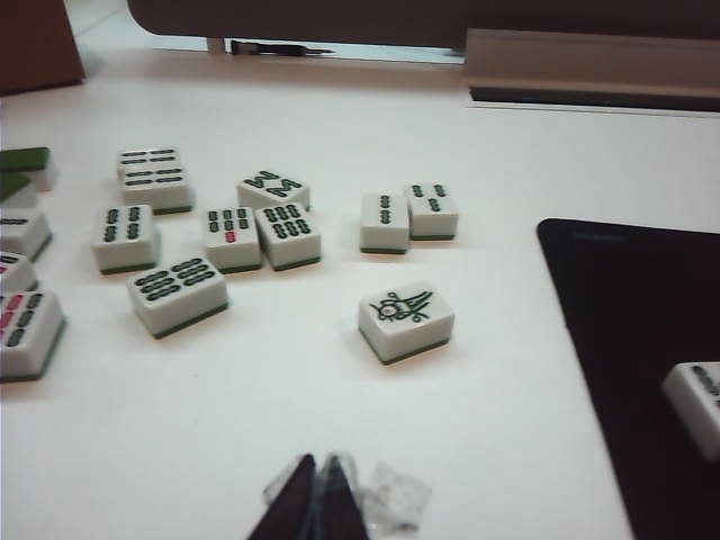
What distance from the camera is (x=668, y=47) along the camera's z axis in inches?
25.04

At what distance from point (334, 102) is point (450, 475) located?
0.446 meters

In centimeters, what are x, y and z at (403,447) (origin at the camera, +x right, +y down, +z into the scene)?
(1.5, 7.9, 22.9)

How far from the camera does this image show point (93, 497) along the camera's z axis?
0.204 meters

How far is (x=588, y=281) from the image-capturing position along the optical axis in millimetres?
328

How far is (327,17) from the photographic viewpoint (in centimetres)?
64.9

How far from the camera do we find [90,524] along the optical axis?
19.5 cm

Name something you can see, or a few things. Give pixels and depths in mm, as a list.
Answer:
- mat (630, 339): 288 mm

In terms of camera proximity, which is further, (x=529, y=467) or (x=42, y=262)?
(x=42, y=262)

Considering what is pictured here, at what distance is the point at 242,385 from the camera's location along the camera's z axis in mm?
252

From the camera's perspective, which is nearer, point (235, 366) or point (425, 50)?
point (235, 366)

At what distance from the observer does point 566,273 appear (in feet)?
1.094

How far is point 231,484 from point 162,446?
37mm

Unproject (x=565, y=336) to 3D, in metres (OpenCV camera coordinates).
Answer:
(0.111, 0.037, 0.291)

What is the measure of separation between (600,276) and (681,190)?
6.90 inches

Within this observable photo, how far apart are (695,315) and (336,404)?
222mm

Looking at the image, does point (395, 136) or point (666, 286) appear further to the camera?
point (395, 136)

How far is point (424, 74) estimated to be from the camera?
656 millimetres
